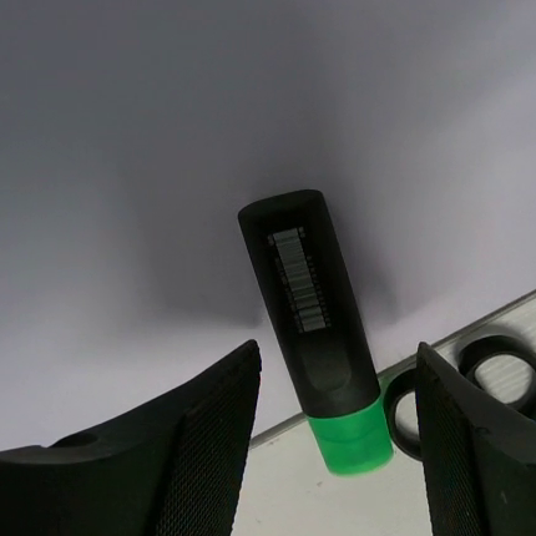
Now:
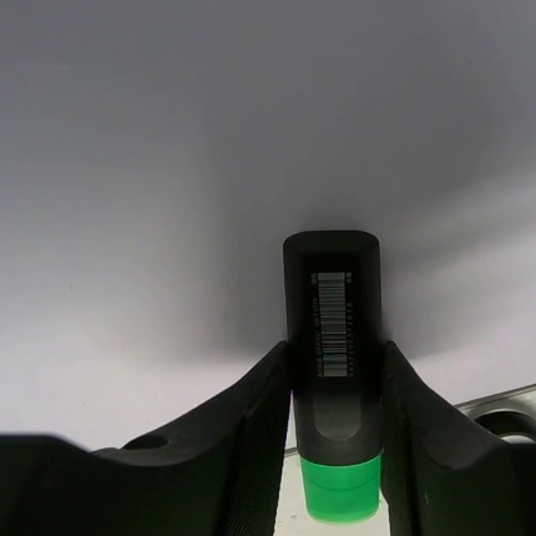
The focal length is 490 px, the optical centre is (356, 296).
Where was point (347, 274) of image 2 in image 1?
[299, 229]
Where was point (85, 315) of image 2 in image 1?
[79, 324]
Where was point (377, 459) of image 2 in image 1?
[377, 404]
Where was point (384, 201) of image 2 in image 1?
[321, 156]
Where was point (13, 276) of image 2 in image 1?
[5, 299]
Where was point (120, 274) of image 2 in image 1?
[100, 277]
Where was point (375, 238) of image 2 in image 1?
[320, 193]
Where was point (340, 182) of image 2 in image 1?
[277, 146]
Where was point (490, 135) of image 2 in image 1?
[400, 72]
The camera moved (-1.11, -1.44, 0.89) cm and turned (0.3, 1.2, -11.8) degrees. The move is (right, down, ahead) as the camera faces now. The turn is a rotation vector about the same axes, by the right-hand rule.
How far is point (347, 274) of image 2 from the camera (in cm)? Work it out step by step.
Same point in image 1: (299, 229)
Lens distortion: small
Corrected for the turn = (299, 229) rotated by (-0.3, -1.2, 11.8) degrees = (303, 220)
Disparity in y = 220 - 274 = -54 px
Pixels from centre = 220 - 296 = -76 px
Depth = (focal length * move down - pixels from centre * move ahead) / disparity = (490 * (-1.44) - (-76) * 0.89) / (-54) = (-705.6 - (-67.64)) / (-54) = -637.96 / (-54) = 11.8 cm
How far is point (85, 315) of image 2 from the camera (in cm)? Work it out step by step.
Same point in image 1: (79, 324)
Lens distortion: small
Corrected for the turn = (79, 324) rotated by (-0.3, -1.2, 11.8) degrees = (65, 268)
Disparity in y = 268 - 315 = -47 px
Pixels from centre = 268 - 296 = -28 px
Depth = (focal length * move down - pixels from centre * move ahead) / disparity = (490 * (-1.44) - (-28) * 0.89) / (-47) = (-705.6 - (-24.92)) / (-47) = -680.68 / (-47) = 14.5 cm
